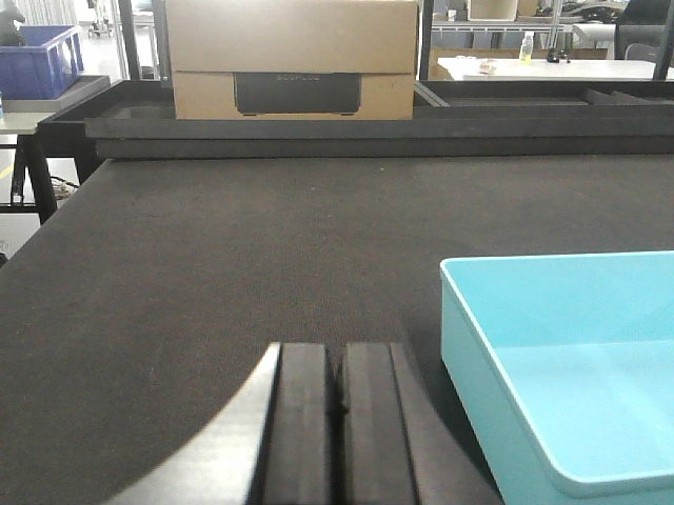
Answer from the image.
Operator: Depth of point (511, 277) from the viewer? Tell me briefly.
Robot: From the lens, point (511, 277) is about 19.0 inches away.
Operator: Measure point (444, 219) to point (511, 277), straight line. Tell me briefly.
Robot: The estimated distance from point (511, 277) to point (444, 219) is 12.0 inches.
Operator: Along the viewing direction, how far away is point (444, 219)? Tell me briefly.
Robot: The image puts point (444, 219) at a depth of 30.8 inches.
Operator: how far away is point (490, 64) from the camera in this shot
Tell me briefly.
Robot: The depth of point (490, 64) is 88.3 inches.
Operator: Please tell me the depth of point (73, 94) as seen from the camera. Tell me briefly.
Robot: The image puts point (73, 94) at a depth of 57.7 inches.
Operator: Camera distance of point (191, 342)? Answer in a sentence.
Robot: From the viewpoint of this photo, point (191, 342) is 20.3 inches away.
